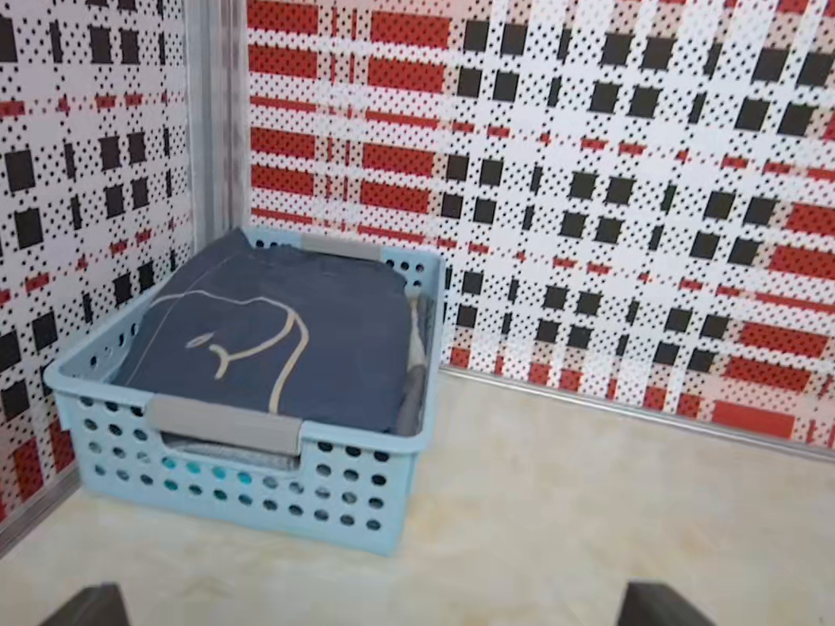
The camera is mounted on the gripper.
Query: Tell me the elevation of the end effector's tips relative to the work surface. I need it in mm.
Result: 161
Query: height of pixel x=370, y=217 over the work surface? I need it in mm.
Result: 110
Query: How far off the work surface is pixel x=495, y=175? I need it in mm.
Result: 165
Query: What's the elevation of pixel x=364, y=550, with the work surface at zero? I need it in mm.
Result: 0
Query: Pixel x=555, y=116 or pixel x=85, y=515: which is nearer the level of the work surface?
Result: pixel x=85, y=515
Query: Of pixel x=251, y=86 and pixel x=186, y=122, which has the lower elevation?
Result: pixel x=186, y=122
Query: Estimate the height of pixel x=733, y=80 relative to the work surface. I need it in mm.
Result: 257
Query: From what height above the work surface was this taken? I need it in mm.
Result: 245
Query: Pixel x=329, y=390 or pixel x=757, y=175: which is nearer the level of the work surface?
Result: pixel x=329, y=390
